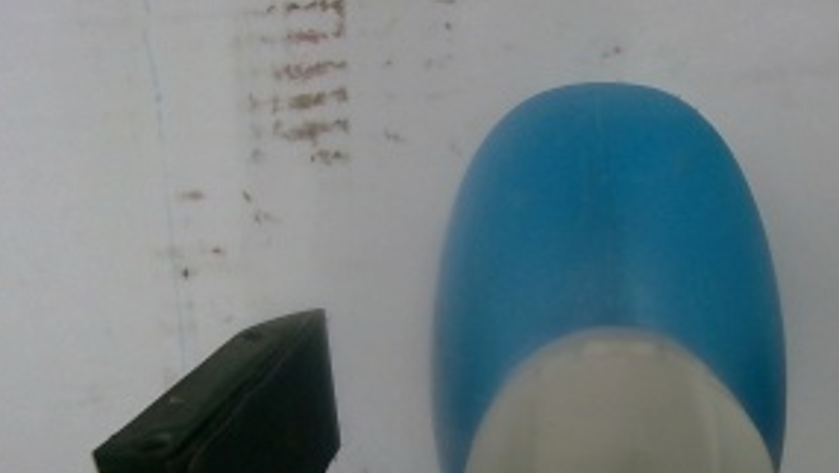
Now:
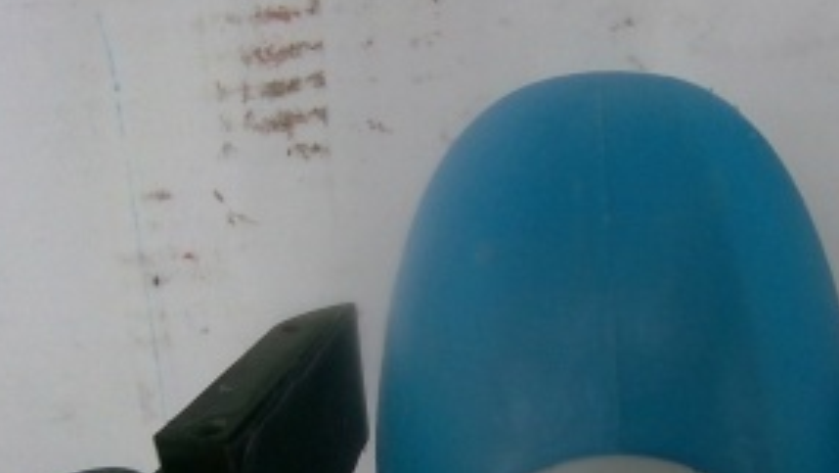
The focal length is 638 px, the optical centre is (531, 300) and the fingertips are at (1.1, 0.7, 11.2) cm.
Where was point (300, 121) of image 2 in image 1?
[324, 131]
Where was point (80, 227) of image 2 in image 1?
[117, 223]
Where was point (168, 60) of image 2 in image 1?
[206, 74]
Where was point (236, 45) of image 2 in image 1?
[268, 62]
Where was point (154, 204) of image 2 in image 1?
[186, 203]
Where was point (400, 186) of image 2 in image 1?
[412, 190]
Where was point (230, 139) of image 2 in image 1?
[259, 146]
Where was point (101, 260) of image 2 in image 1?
[134, 253]
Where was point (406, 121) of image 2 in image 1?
[419, 133]
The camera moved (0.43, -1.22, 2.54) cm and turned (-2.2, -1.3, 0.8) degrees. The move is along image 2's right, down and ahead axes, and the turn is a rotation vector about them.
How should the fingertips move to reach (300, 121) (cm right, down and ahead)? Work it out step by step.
Match in image 1: (324, 131)
Lens distortion: small
Without the rotation = (324, 131) rotated by (2.2, 1.3, -0.8) degrees = (335, 109)
Shift in x = 335 − 300 = 35 px
Pixels from centre = 335 − 531 = -196 px
Depth = (focal length × move right − pixels from centre × move ahead) ÷ shift = (638 × 0.43 − (-196) × 2.54) ÷ 35 = (274.34 − (-497.84)) ÷ 35 = 772.18 ÷ 35 = 22.1 cm
Right of the camera = (x − centre x) × depth ÷ focal length = (300 − 531) × 22.1 ÷ 638 = -8.0 cm
Down from the camera = (y − centre y) × depth ÷ focal length = (121 − 300) × 22.1 ÷ 638 = -6.2 cm
Offset = (right, down, depth) − fingertips = (-8.0, -6.2, 22.1) − (1.1, 0.7, 11.2) = (-9.1, -6.9, 10.9) cm
If I closed now, would that point be between the fingertips? no
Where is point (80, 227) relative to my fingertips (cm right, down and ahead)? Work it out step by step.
Match in image 1: (117, 223)
Lens distortion: small
Without the rotation = (117, 223) rotated by (2.2, 1.3, -0.8) degrees = (134, 205)
Shift in x = 134 − 80 = 54 px
Pixels from centre = 134 − 531 = -397 px
Depth = (focal length × move right − pixels from centre × move ahead) ÷ shift = (638 × 0.43 − (-397) × 2.54) ÷ 54 = (274.34 − (-1008.38)) ÷ 54 = 1282.72 ÷ 54 = 23.8 cm
Right of the camera ≈ -17.1 cm
Down from the camera ≈ -2.7 cm
Offset = (right, down, depth) − fingertips = (-17.1, -2.7, 23.8) − (1.1, 0.7, 11.2) = (-18.2, -3.4, 12.6) cm
If I closed now, would that point be between the fingertips? no
